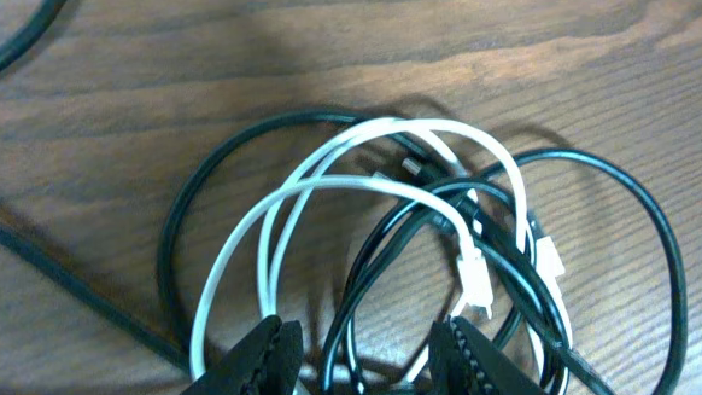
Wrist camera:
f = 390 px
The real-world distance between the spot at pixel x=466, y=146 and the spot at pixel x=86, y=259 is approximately 13.9 centimetres.
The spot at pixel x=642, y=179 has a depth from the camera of 18.0 centimetres.
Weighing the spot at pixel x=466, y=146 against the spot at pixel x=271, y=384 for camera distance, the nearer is the spot at pixel x=271, y=384.
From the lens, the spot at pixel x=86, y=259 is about 12.2 centimetres away.
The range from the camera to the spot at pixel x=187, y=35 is 13.7 centimetres.
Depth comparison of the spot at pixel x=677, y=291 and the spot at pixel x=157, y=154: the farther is the spot at pixel x=677, y=291.
